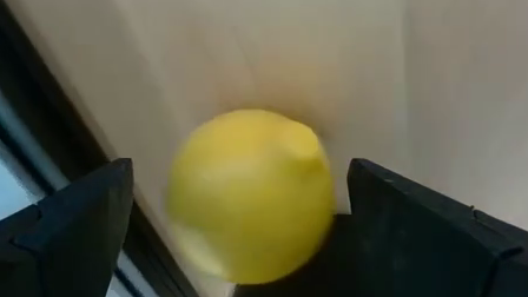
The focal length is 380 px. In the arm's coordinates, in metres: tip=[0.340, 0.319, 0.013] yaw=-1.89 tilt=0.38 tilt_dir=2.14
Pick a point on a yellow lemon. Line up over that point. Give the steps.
Yellow lemon: at (249, 193)
Spot straight below the gripper: (243, 175)
Error right in the picture ~ 0.004 m
Error up in the picture ~ 0.007 m, after correcting for the viewing angle (in raw pixels, the point is below the landing spot)
Picture right, in the arm's axes = (cos(yaw), sin(yaw)) = (cos(-1.89), sin(-1.89)) = (-0.314, -0.949)
Picture up, in the arm's axes = (-sin(yaw), cos(yaw)) = (0.949, -0.314)
Move = error right * picture right + error up * picture up = 0.004 * (-0.314, -0.949) + 0.007 * (0.949, -0.314) = (0.005, -0.006) m
New position = tip + move = (0.340, 0.319) + (0.005, -0.006) = (0.345, 0.313) m
Length of the move = sqrt(0.005**2 + (-0.006)**2) = 0.008 m
Lined up before moving (within 0.02 m)? 0.008 < 0.02, so yes
